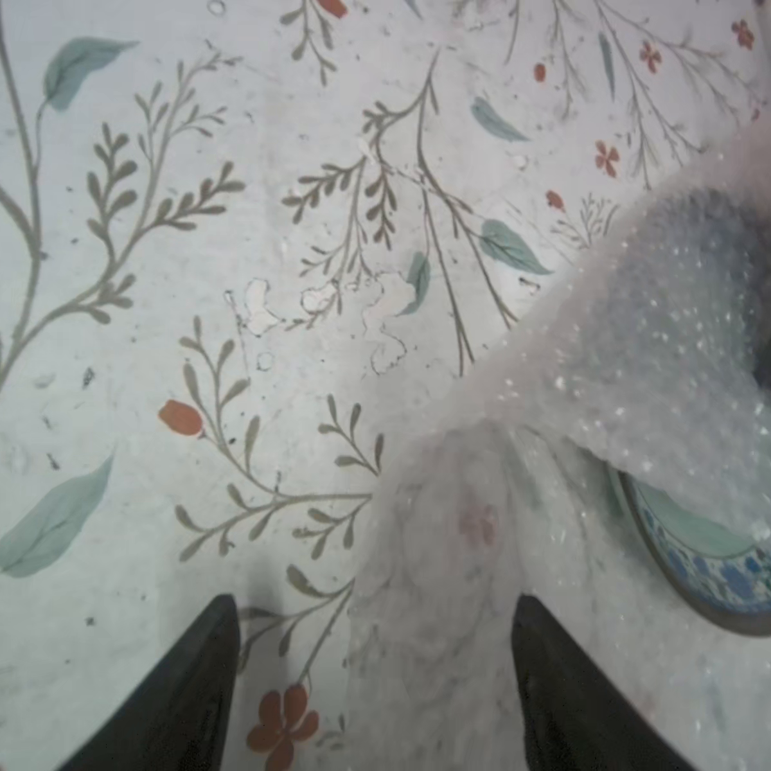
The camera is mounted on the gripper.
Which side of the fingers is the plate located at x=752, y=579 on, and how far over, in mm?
142 mm right

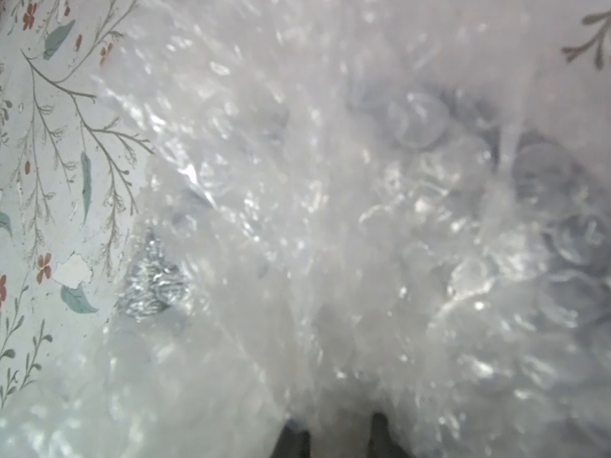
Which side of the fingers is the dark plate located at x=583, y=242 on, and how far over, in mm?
53 mm right

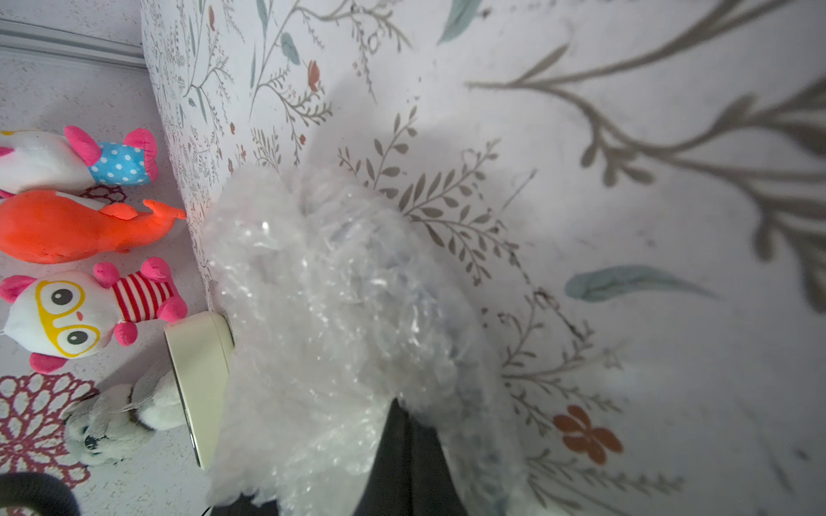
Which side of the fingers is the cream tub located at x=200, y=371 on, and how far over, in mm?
289 mm left

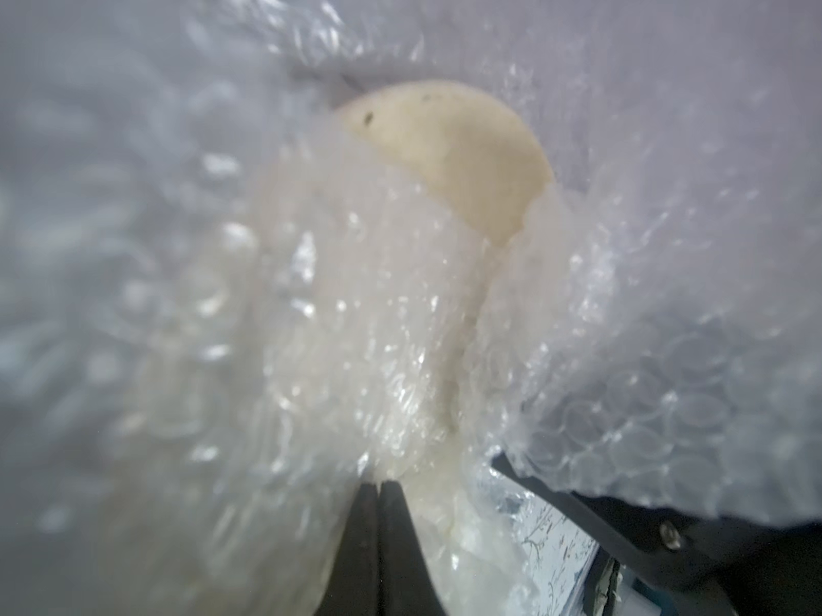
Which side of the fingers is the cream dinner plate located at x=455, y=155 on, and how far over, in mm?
15 mm right

